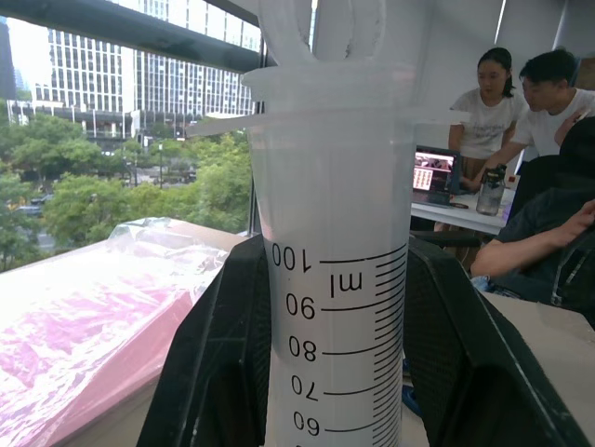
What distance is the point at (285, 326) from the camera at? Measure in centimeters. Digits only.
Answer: 8.1
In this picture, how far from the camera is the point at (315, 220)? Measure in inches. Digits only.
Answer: 2.8
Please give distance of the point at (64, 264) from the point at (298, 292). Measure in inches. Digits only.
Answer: 20.0
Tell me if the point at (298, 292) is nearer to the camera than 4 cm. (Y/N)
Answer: N.
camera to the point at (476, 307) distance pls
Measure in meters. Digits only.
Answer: 0.064
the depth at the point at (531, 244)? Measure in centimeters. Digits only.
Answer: 90.5
